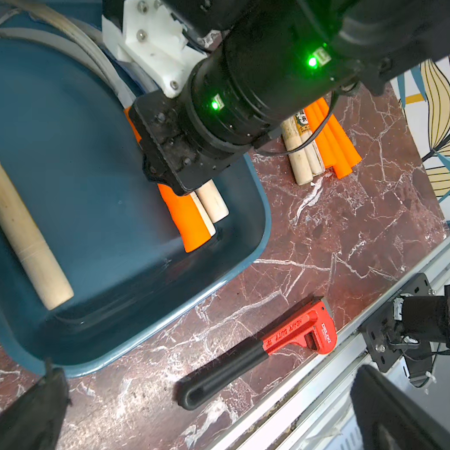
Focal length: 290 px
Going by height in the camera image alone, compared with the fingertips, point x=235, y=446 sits lower.
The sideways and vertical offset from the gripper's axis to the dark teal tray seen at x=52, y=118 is 15.5 cm left and 3.8 cm up.
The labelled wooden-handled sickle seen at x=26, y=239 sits 20.7 cm from the gripper's fingertips.
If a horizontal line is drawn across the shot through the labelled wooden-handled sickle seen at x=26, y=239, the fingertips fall below it.
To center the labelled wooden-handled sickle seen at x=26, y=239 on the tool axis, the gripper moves 14.9 cm left and 3.5 cm down.
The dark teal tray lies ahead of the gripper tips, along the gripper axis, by 23.2 cm.
